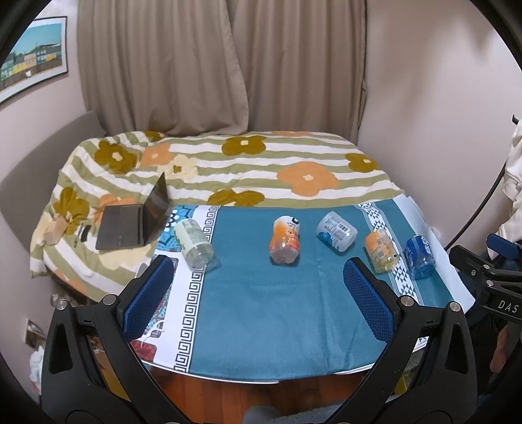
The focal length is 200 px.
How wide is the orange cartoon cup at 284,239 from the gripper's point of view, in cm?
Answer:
5.5cm
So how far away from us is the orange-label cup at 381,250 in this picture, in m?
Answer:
0.347m
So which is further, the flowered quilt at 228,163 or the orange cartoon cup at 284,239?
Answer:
the flowered quilt
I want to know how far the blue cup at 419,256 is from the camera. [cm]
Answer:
32.4cm
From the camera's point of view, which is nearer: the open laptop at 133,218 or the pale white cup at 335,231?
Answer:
the pale white cup
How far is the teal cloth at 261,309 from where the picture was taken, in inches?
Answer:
12.7in
